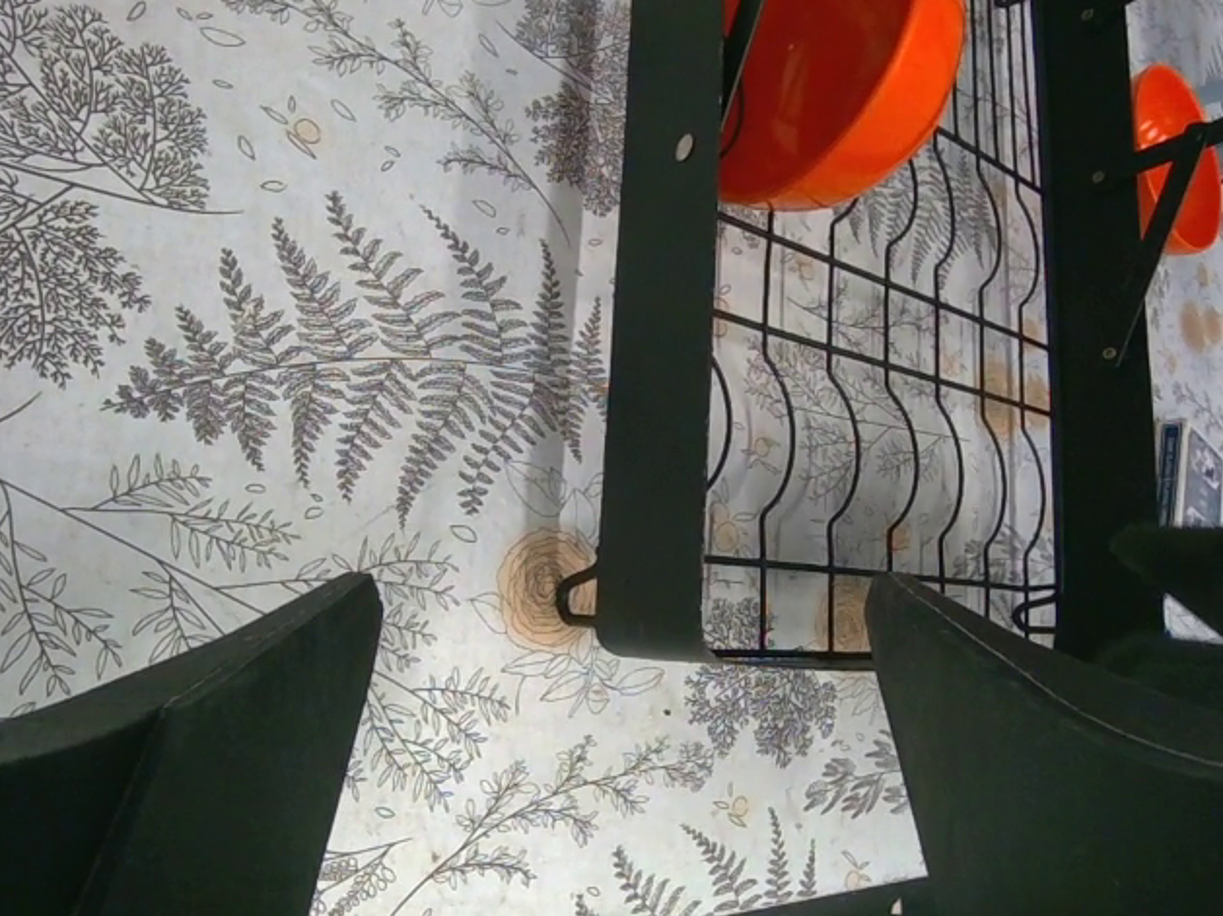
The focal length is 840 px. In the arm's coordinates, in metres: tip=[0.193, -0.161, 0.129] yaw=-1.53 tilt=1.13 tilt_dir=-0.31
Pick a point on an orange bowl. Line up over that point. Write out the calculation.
Orange bowl: pixel (850, 67)
Spot straight below the gripper: (389, 585)
Offset right in the image ≈ 0.119 m
Offset up in the image ≈ 0.172 m
Image right, in the arm's axes = (cos(yaw), sin(yaw)) = (cos(-1.53), sin(-1.53)) = (0.041, -0.999)
Image up, in the arm's axes = (-sin(yaw), cos(yaw)) = (0.999, 0.041)
Move = offset right × image right + offset up × image up = 0.119 × (0.041, -0.999) + 0.172 × (0.999, 0.041) = (0.177, -0.112) m
New position = tip + move = (0.193, -0.161) + (0.177, -0.112) = (0.370, -0.273) m
Distance to move = √(0.177² + (-0.112)²) = 0.209 m
Lined up before moving (within 0.02 m)? 0.209 ≥ 0.02, so no
